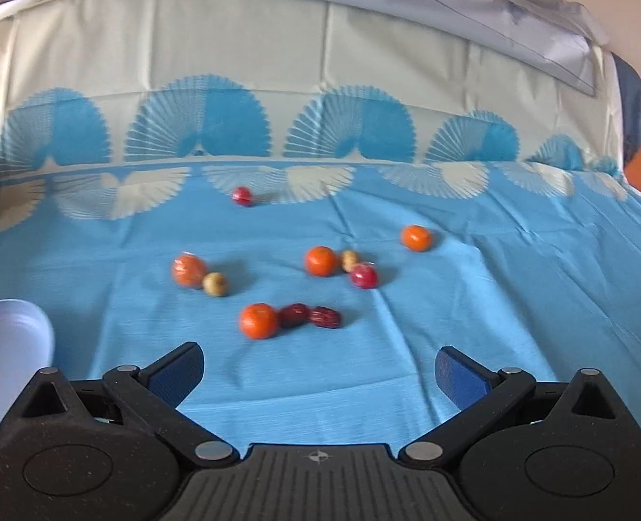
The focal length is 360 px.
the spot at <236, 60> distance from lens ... 0.551 m.
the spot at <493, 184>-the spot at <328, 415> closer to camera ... The spot at <328, 415>.
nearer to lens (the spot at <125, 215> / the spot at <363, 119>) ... The spot at <125, 215>.
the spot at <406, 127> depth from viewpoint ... 0.680 m.
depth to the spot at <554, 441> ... 0.052 m.
